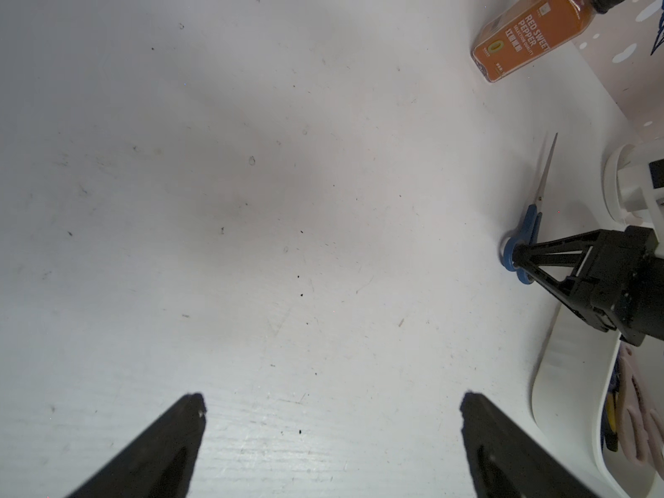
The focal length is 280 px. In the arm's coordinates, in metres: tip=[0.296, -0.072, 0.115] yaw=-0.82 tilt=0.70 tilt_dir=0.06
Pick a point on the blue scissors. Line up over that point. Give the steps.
Blue scissors: at (529, 229)
Where the gripper would land: (259, 334)
Offset right in the picture ~ 0.289 m
Offset up in the picture ~ 0.078 m
Picture right, in the arm's axes = (cos(yaw), sin(yaw)) = (cos(-0.82), sin(-0.82)) = (0.682, -0.731)
Picture up, in the arm's axes = (-sin(yaw), cos(yaw)) = (0.731, 0.682)
Move = offset right * picture right + offset up * picture up = 0.289 * (0.682, -0.731) + 0.078 * (0.731, 0.682) = (0.254, -0.158) m
New position = tip + move = (0.296, -0.072) + (0.254, -0.158) = (0.550, -0.230) m
Distance to move = sqrt(0.254**2 + (-0.158)**2) = 0.299 m
Lined up before the move (within 0.02 m)? 0.299 >= 0.02, so no
